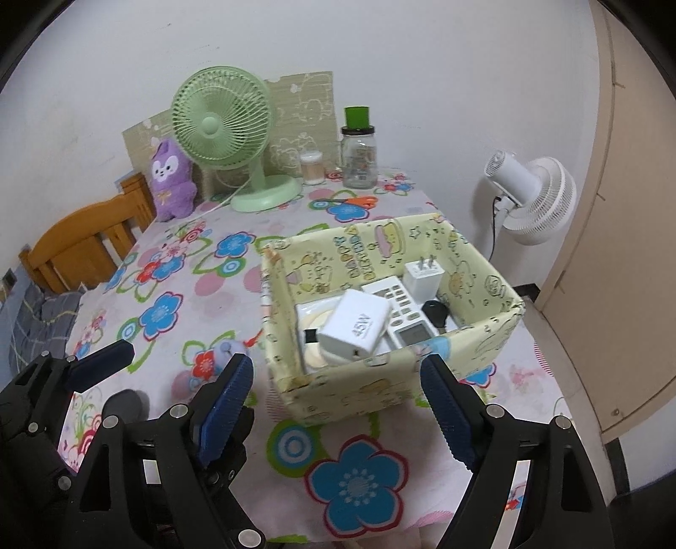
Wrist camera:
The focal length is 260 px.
Input: Using depth, how far is the surface at (342, 360) from the surface at (238, 144)?
(A) 68 cm
(B) 40 cm
(C) 23 cm
Output: B
Input: Please report the distance between the lens and the surface at (342, 360).
(A) 22 cm
(B) 13 cm
Output: A
Input: How far do you reckon the surface at (174, 145) is from the surface at (202, 256)?
(A) 23 cm
(B) 36 cm
(C) 15 cm
(D) 9 cm
Output: B
Input: depth of the surface at (238, 144)
(A) 77 cm
(B) 19 cm
(C) 39 cm
Output: C
